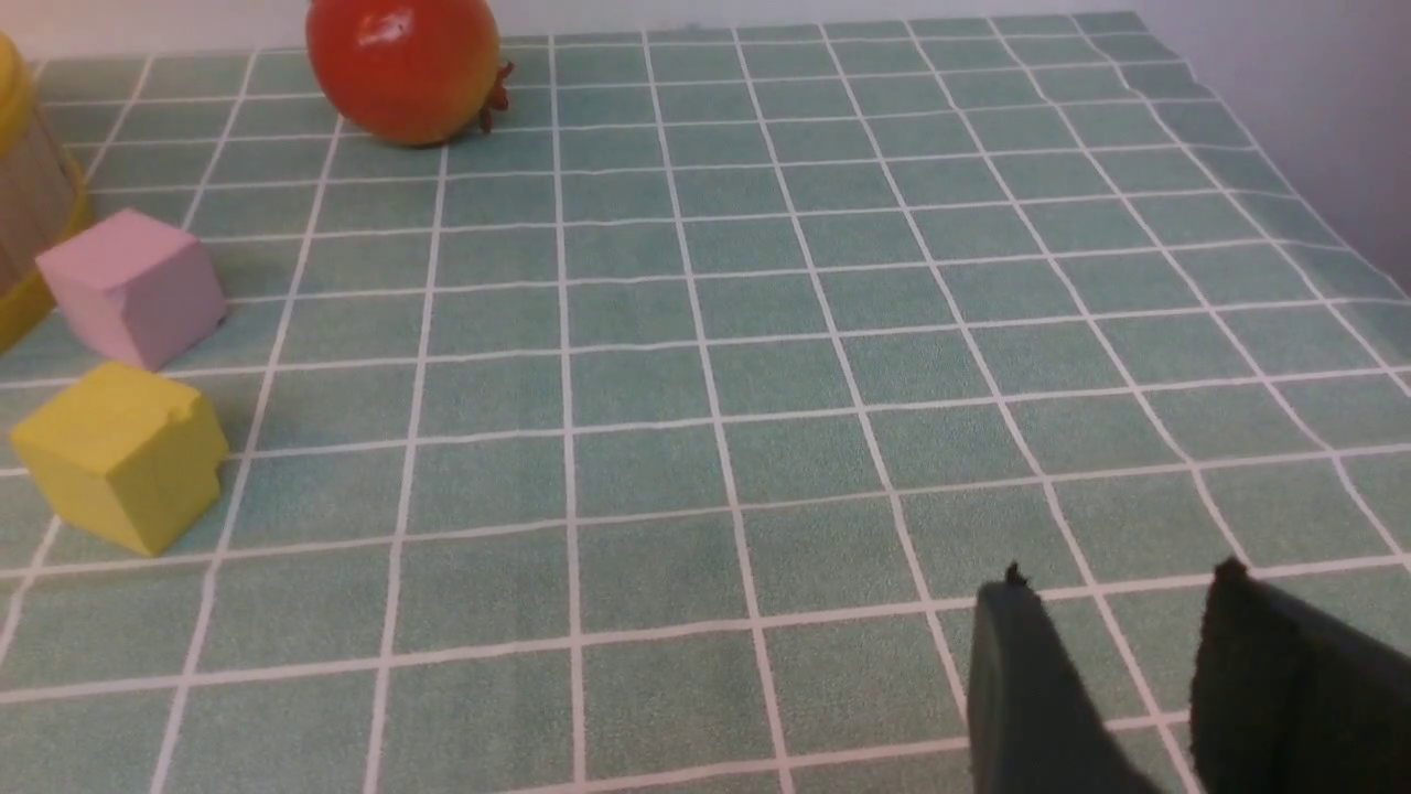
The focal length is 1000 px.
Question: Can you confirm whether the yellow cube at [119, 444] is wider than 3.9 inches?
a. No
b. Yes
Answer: a

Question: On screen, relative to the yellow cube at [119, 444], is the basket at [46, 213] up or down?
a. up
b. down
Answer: a

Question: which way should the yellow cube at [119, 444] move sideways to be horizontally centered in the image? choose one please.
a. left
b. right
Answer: b

